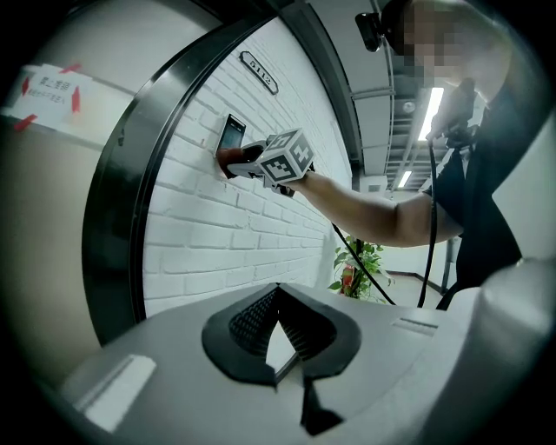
sensor-to-spot at <190, 136> distance (mm) = 260
measured depth of the spot at <288, 249> (mm) = 674
distance the spot at <270, 129> to the spot at <197, 300> (mm) = 681
larger camera distance the spot at <197, 300> or the spot at <234, 180> = spot at <234, 180>
distance from camera to the spot at <328, 221> (mm) = 1330
